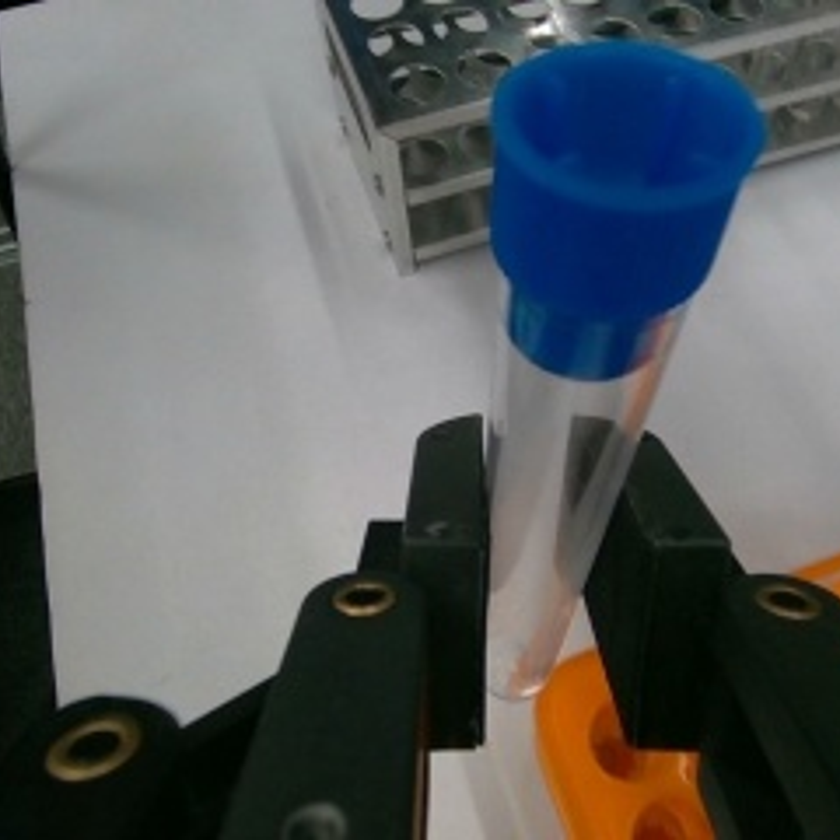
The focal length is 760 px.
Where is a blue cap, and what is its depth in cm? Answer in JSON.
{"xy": [628, 124], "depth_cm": 5.0}
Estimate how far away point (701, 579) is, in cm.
7.4
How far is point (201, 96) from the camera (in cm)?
36.1
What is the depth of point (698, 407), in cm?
26.8
